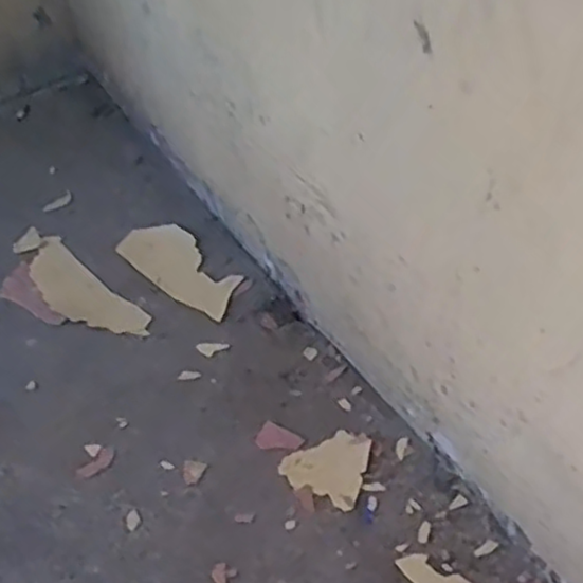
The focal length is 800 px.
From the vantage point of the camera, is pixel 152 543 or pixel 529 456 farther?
pixel 152 543

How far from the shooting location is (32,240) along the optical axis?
41.01 inches

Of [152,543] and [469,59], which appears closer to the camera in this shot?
[469,59]

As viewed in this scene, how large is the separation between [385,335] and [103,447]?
319mm

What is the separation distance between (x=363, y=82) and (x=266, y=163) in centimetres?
26.5

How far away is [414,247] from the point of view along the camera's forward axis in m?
0.635

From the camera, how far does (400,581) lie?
70.6cm

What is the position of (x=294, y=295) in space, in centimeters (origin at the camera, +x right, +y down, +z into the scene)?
(0.3, 0.5, 93.4)

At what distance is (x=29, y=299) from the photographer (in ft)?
3.195

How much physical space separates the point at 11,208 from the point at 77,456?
16.92 inches

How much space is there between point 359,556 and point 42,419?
0.379 metres

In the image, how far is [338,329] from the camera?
872 mm

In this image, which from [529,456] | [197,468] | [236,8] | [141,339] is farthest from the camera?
[141,339]

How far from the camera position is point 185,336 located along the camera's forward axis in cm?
91.3

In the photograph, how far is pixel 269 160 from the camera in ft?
2.710

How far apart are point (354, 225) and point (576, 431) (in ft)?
0.837

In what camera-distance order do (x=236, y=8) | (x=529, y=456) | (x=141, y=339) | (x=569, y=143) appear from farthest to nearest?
(x=141, y=339) → (x=236, y=8) → (x=529, y=456) → (x=569, y=143)

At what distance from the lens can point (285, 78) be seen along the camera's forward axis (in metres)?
0.706

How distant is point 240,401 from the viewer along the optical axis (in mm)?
849

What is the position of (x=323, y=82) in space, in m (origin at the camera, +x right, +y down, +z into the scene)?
(0.024, -0.161, 0.629)

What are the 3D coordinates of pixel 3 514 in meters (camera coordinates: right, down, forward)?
(-0.294, 0.228, 0.794)

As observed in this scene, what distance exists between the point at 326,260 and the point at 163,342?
232 millimetres
